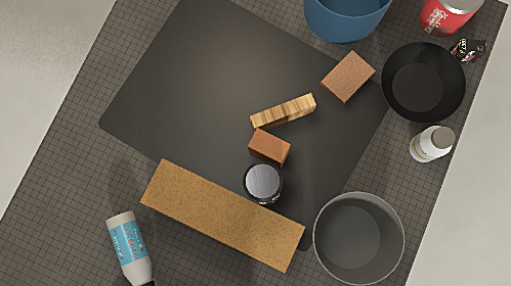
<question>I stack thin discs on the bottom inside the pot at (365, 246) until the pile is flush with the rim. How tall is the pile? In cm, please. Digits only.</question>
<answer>9.4</answer>
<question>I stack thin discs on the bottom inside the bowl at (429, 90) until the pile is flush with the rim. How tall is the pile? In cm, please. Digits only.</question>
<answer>3.3</answer>
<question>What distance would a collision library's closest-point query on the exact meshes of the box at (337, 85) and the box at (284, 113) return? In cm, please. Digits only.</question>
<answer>2.9</answer>
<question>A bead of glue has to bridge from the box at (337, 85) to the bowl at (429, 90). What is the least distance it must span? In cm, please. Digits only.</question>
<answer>1.2</answer>
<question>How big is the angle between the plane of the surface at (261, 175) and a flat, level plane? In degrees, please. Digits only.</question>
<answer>0</answer>
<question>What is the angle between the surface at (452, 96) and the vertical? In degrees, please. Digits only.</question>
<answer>39</answer>
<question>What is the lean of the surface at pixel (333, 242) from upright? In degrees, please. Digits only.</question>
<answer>90</answer>
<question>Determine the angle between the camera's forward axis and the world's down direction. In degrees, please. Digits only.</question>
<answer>9</answer>
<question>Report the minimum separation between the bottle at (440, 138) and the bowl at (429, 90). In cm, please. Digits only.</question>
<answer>0.9</answer>
